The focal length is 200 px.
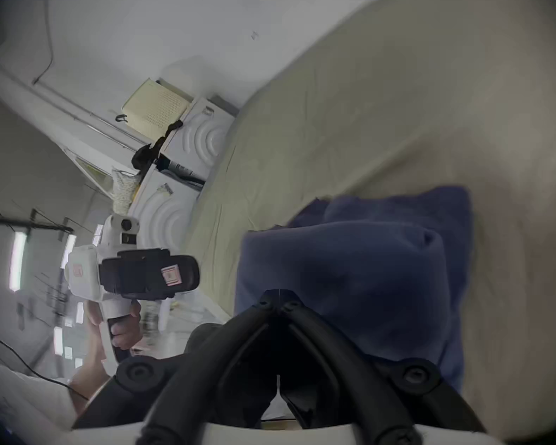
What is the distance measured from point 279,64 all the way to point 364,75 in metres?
1.003

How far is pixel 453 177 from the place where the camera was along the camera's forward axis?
0.349ft

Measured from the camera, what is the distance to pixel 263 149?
1.498 feet

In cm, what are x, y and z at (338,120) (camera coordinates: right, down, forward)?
(8.5, -14.3, 24.9)

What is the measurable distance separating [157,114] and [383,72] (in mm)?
1548

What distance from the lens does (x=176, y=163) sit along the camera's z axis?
3.558ft

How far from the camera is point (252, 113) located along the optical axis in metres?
0.808

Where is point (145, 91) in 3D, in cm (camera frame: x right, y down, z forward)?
(-103.7, -97.6, 109.5)

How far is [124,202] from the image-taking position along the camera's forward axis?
3.497ft

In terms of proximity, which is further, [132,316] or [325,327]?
[132,316]

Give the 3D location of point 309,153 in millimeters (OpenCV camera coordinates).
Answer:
(46, -100, 278)

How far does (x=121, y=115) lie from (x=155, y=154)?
22.71 inches

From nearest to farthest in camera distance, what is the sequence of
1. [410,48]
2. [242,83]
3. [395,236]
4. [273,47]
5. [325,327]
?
1. [325,327]
2. [395,236]
3. [410,48]
4. [273,47]
5. [242,83]

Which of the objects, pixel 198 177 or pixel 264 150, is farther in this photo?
pixel 198 177

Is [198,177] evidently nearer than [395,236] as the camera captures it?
No

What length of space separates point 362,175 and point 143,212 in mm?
1138

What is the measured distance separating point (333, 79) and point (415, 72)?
0.645ft

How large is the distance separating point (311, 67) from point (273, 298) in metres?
0.615

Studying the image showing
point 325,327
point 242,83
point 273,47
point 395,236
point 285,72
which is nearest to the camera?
point 325,327

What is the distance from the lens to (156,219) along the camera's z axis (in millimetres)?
1000

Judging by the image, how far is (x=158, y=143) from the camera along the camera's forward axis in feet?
3.698

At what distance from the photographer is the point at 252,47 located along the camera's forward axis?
33.83 inches

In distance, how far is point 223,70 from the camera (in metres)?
1.067
